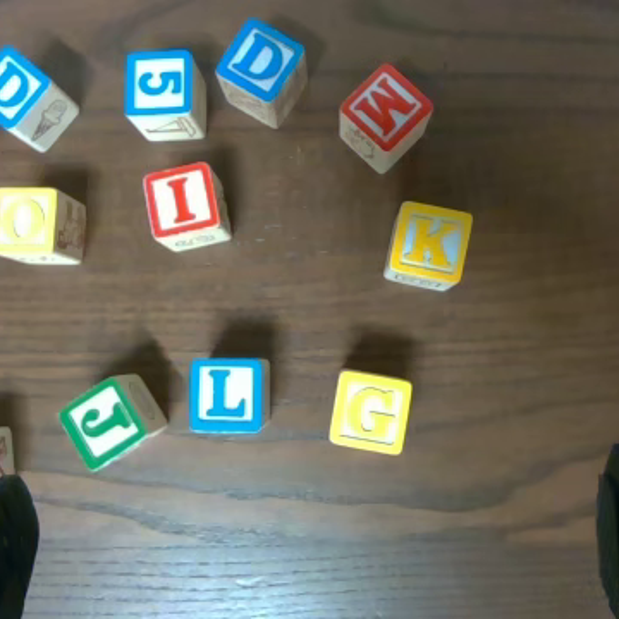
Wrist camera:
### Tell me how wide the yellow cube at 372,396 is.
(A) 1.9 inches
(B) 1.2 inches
(B) 1.2 inches

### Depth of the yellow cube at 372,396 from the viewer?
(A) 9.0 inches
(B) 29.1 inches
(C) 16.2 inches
(A) 9.0 inches

